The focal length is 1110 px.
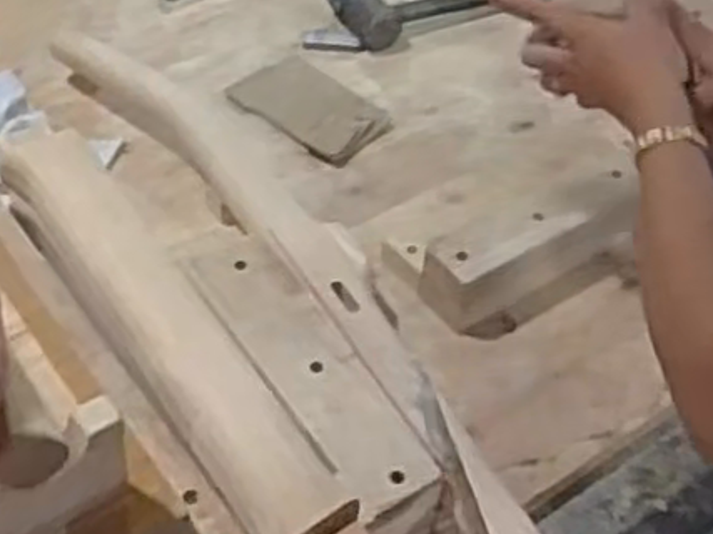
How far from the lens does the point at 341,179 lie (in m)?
0.999

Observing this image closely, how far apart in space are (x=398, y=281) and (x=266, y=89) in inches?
10.73

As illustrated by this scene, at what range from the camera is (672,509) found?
0.806 metres

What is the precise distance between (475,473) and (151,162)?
44.4 centimetres

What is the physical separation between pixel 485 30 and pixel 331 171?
265 millimetres

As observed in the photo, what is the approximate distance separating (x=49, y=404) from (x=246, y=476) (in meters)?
0.114

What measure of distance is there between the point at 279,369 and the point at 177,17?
0.538 meters

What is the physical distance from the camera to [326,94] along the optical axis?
1.068 metres

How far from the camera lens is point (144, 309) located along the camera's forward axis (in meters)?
0.654

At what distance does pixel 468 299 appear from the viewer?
2.817 feet

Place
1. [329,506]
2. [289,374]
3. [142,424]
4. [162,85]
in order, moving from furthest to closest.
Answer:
[162,85], [289,374], [142,424], [329,506]

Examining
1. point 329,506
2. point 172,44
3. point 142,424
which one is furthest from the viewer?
point 172,44

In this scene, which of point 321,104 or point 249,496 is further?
point 321,104

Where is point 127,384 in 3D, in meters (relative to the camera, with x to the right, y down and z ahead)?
(-0.135, 0.069, 0.663)

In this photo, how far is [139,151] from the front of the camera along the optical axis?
1009 mm

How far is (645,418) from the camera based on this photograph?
83.7 centimetres

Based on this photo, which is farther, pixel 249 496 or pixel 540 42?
pixel 540 42

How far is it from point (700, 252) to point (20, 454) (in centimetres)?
38.4

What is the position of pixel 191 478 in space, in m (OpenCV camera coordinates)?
(-0.091, 0.117, 0.625)

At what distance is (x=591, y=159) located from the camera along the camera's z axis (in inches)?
40.22

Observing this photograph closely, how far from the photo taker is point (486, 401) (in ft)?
2.719

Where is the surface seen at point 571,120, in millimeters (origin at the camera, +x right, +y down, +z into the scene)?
(207, -141, 1065)

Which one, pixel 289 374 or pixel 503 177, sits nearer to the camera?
pixel 289 374
